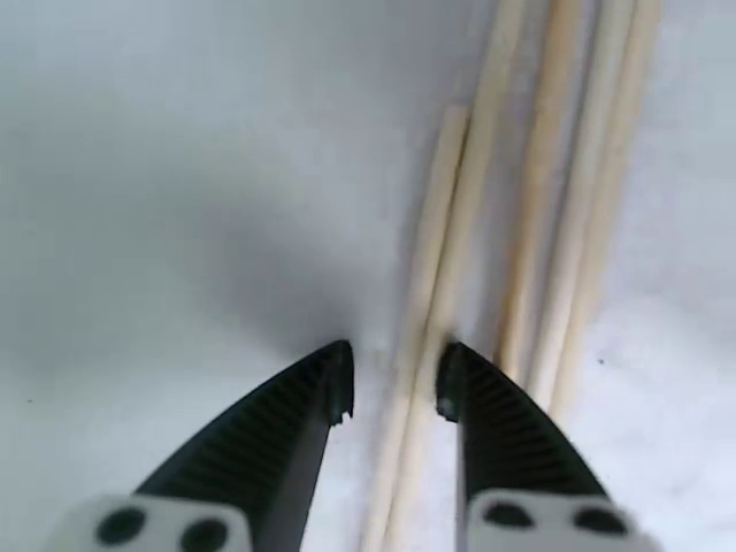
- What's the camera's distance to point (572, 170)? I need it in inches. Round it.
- 5 in
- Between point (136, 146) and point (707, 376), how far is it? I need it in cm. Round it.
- 15 cm
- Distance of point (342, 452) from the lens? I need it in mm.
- 144 mm
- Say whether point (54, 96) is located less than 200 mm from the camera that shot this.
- Yes
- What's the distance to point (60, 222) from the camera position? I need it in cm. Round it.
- 12 cm
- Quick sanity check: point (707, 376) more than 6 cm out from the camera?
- Yes
